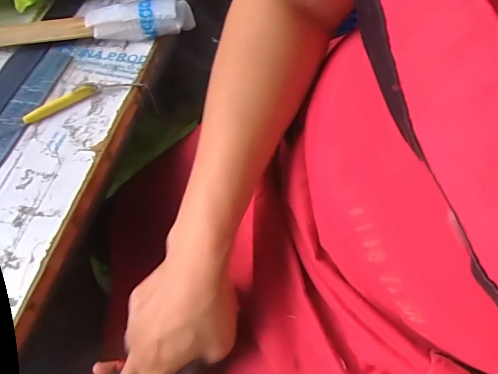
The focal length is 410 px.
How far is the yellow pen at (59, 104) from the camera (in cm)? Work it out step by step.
Edges: (23, 121), (94, 86)
Real size across the line of sight ≈ 8.4 cm
Size in pixels = sqrt((94 - 23)^2 + (121 - 86)^2) = 79 px
Depth = focal length * real size / size in pixels = 410 * 8.4 / 79 = 43.6 cm
